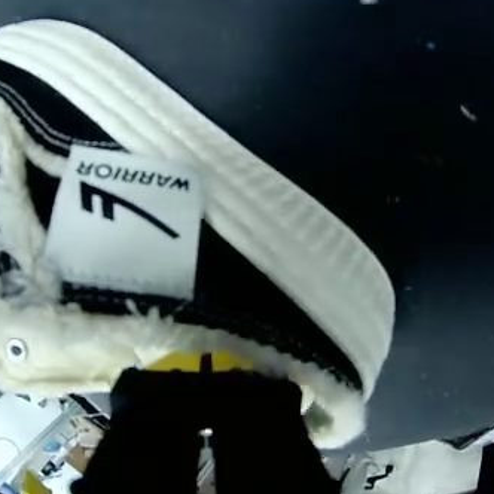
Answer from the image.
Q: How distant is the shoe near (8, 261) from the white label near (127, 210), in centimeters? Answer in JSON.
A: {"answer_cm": 3}
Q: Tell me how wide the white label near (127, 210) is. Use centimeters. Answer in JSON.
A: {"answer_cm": 4}
